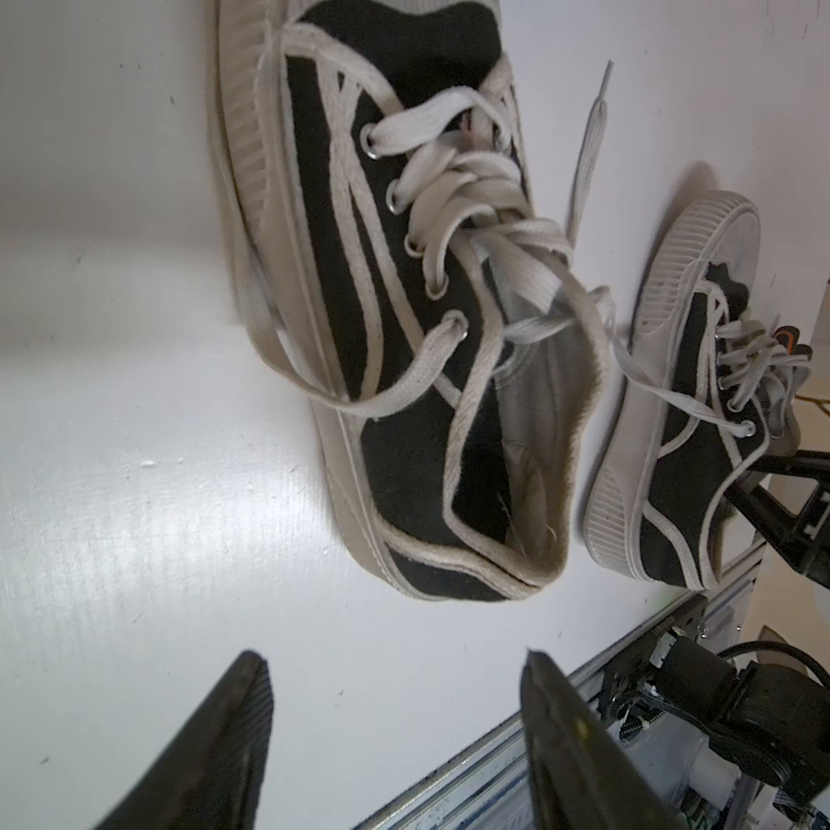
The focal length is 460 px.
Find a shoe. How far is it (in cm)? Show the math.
Location: (418, 295)
Endpoints: (237, 302), (600, 295)
Size in the image = √((600 − 237)² + (302 − 295)²) = 363 px
Real size ≈ 11.5 cm
Distance from the camera = focal length × real size / size in the image = 460 × 11.5 / 363 = 14.6 cm
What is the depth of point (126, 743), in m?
0.180
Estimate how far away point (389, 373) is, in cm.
13.6
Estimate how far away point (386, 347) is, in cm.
13.6
